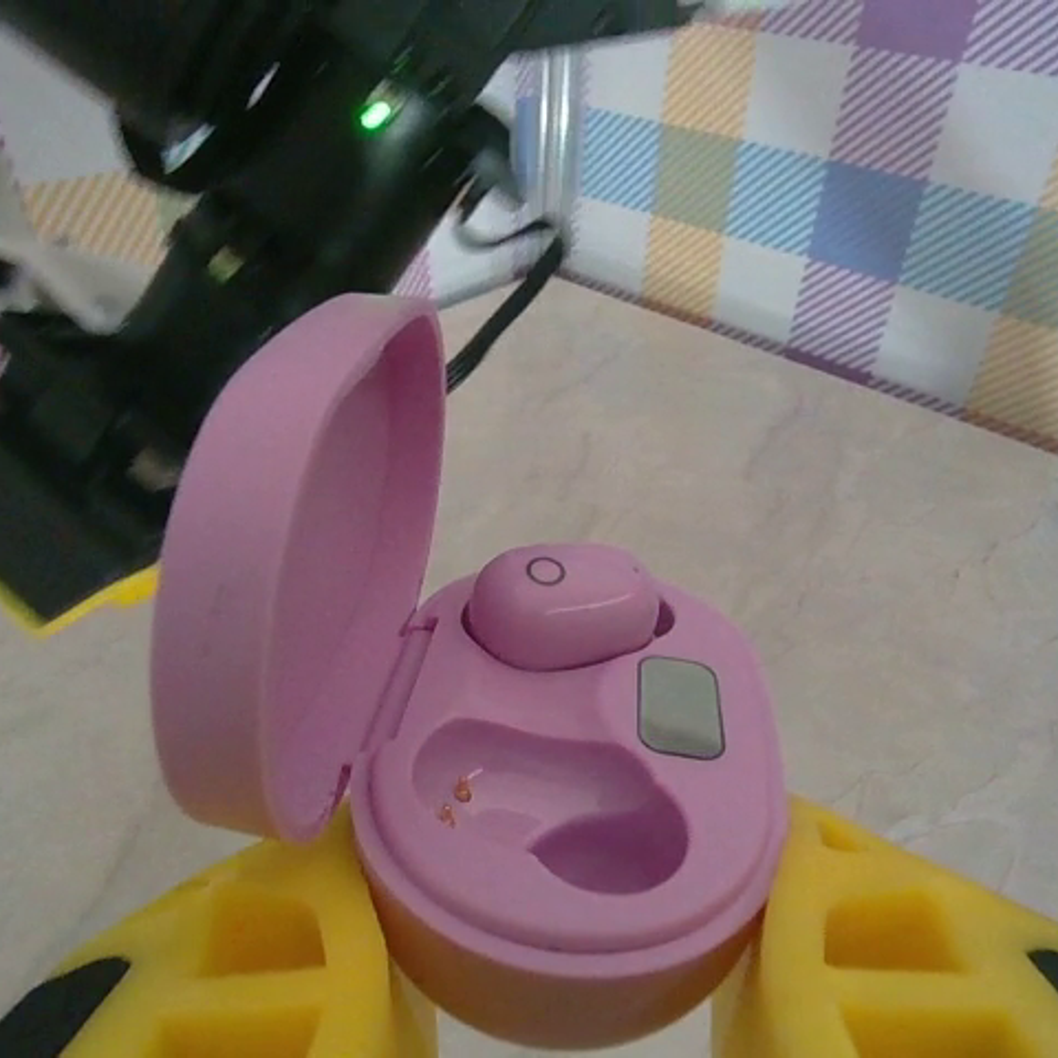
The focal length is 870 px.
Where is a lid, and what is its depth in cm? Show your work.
Position in the image: (298, 677)
Edge pixels: (239, 829), (346, 296)
Span in the image = √((346 − 239)² + (829 − 296)²) = 544 px
Real span ≈ 4.5 cm
Depth = focal length × real span / span in the image = 870 × 4.5 / 544 = 7.2 cm
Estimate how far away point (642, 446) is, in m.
0.651
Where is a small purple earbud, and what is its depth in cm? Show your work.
Position in the image: (558, 607)
Edge pixels: (468, 608), (660, 608)
Span in the image = 660 − 468 = 192 px
Real span ≈ 2.1 cm
Depth = focal length × real span / span in the image = 870 × 2.1 / 192 = 9.5 cm
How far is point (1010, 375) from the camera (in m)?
0.733
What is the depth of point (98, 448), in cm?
22.1
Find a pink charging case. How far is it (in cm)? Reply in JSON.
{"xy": [547, 737], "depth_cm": 8.2}
